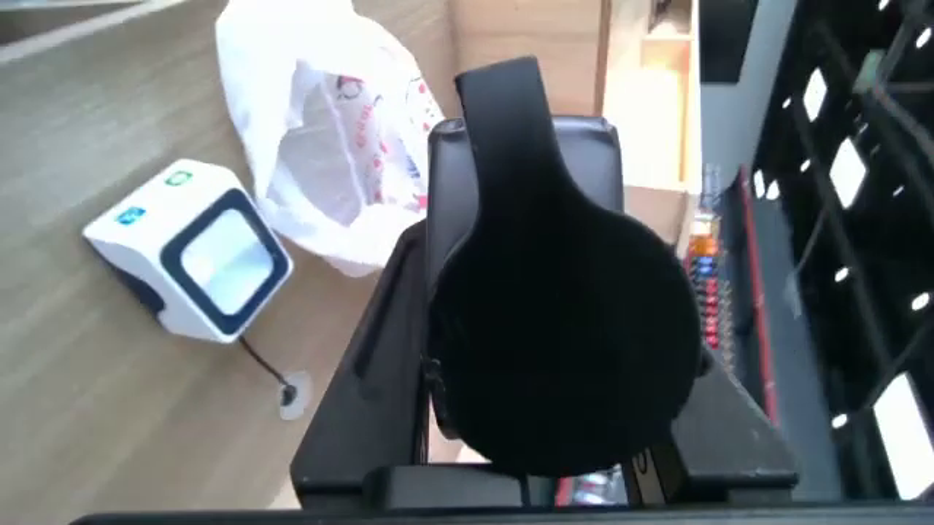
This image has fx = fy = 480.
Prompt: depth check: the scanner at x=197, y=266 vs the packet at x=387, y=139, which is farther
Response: The packet is more distant.

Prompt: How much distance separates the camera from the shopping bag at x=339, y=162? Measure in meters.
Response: Roughly 0.582 meters.

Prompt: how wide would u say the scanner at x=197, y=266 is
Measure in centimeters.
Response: Around 10.3 centimeters across.

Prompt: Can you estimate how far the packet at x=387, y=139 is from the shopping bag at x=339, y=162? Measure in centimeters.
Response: I'd say 8.4 centimeters.

